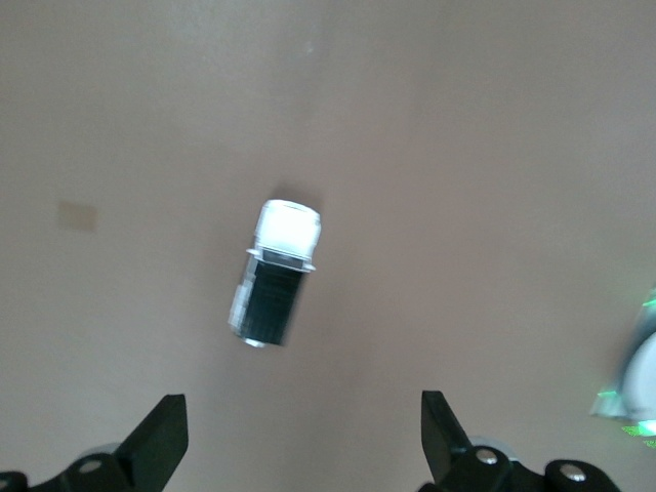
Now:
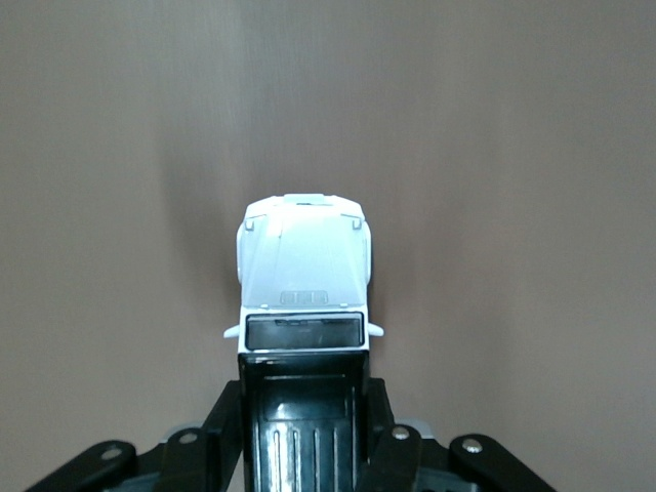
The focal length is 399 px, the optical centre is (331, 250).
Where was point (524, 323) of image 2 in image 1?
[354, 337]
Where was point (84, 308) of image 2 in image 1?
[164, 280]
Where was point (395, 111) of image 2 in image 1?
[327, 236]
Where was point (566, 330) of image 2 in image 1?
[370, 344]
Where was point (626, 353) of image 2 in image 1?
[392, 360]
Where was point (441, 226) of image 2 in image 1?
[332, 288]
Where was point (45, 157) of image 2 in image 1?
[170, 211]
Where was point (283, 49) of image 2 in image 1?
[289, 198]
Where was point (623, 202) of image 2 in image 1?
[408, 298]
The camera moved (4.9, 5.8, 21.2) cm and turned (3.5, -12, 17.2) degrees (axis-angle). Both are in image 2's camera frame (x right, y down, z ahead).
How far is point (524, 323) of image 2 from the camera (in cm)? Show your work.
In image 1: (354, 337)
Lens distortion: small
With the camera's turn undone = (354, 337) rotated by (-3.5, 12, -17.2) degrees = (470, 343)
Disparity in x = 470 - 524 = -54 px
Pixels from centre = 470 - 331 = 139 px
Depth = (focal length × move right - pixels from centre × move ahead) / disparity = (399 × 4.9 - 139 × 21.2) / (-54) = (1955.1 - 2946.8) / (-54) = -991.7 / (-54) = 18.4 cm
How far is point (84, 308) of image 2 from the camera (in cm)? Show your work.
In image 1: (164, 280)
Lens distortion: small
With the camera's turn undone = (164, 280) rotated by (-3.5, 12, -17.2) degrees = (272, 336)
Disparity in x = 272 - 84 = 188 px
Pixels from centre = 272 - 331 = -59 px
Depth = (focal length × move right - pixels from centre × move ahead) / disparity = (399 × 4.9 - (-59) × 21.2) / 188 = (1955.1 - (-1250.8)) / 188 = 3205.9 / 188 = 17.1 cm
